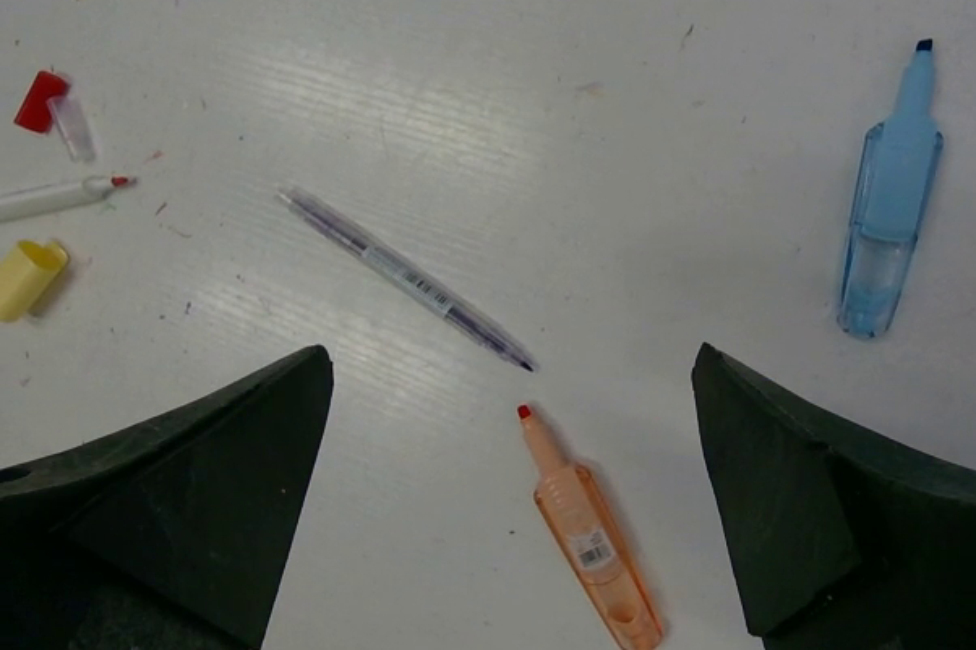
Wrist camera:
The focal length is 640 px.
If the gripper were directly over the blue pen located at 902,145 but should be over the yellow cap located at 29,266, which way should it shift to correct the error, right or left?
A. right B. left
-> B. left
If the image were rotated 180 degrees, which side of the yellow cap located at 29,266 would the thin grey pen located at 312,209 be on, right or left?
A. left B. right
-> A. left
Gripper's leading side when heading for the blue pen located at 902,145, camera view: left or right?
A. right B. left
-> A. right
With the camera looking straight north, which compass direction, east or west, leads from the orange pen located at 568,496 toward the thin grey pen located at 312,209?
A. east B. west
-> B. west
